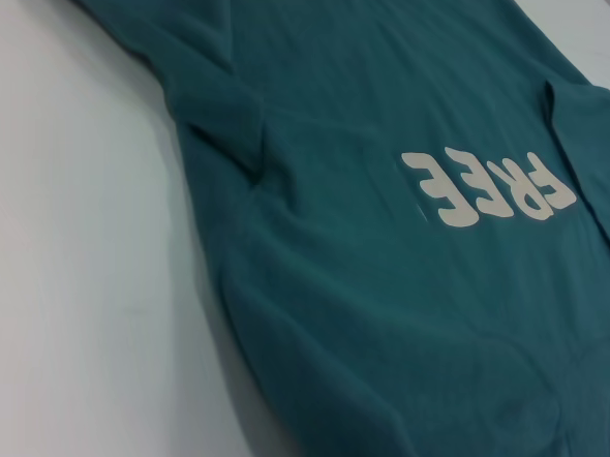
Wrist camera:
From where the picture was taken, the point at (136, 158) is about 26.1 cm away.
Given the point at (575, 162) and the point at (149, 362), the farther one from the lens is the point at (575, 162).
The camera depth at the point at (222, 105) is 27.1 cm.
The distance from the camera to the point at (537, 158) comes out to 44.8 cm.
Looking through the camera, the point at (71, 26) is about 29.1 cm away.
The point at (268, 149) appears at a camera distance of 27.8 cm.
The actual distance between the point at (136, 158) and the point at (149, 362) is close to 9.3 cm.
